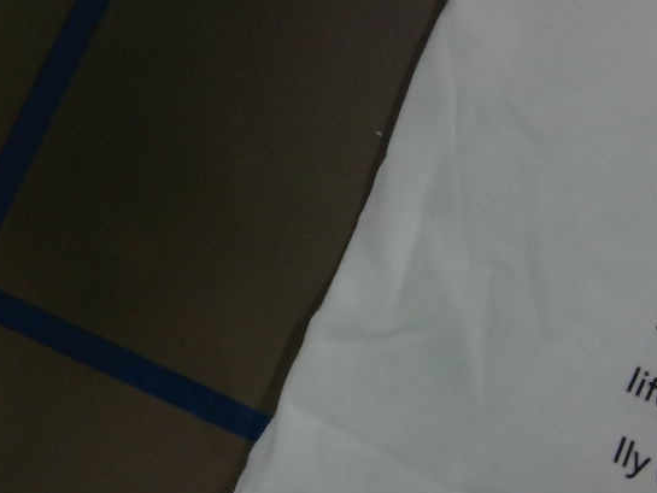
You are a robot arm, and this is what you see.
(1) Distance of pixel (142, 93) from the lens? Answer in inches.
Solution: Roughly 7 in from the viewpoint.
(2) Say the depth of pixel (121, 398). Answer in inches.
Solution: Roughly 7 in.
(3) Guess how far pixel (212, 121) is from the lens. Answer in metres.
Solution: The camera is 0.18 m from pixel (212, 121).
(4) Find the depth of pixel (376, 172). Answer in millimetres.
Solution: Depth: 182 mm.
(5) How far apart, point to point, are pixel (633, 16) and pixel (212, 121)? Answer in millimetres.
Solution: About 141 mm apart.
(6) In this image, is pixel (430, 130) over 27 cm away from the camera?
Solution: nope
